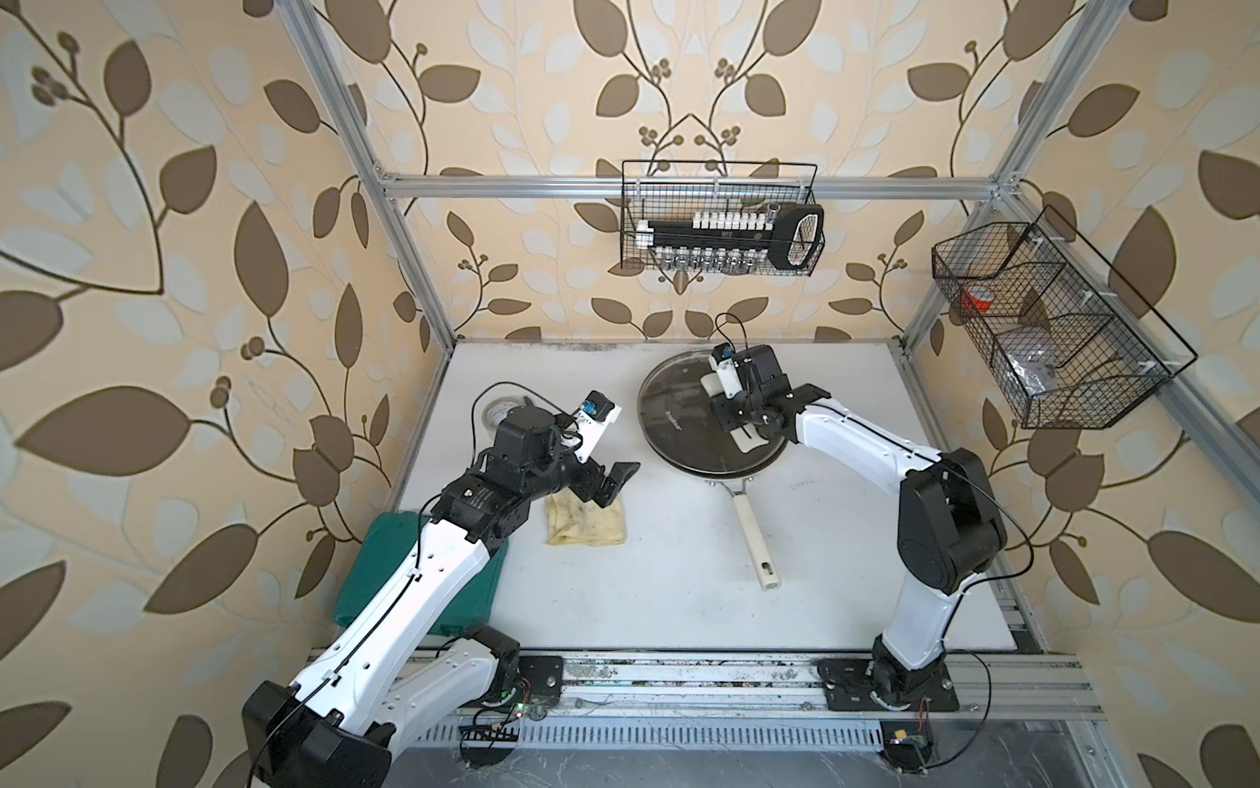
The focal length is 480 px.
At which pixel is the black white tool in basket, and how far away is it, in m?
(713, 238), 0.847 m
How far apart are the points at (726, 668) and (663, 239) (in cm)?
72.6
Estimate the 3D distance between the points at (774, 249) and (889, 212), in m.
0.317
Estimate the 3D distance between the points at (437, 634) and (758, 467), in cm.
61.1
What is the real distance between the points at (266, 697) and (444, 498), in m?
0.205
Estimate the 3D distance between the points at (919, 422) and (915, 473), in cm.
65.8
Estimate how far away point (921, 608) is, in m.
0.571
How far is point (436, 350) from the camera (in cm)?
123.9
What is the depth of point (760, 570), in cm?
74.7
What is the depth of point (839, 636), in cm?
81.6
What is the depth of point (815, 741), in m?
0.708
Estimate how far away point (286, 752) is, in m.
0.388
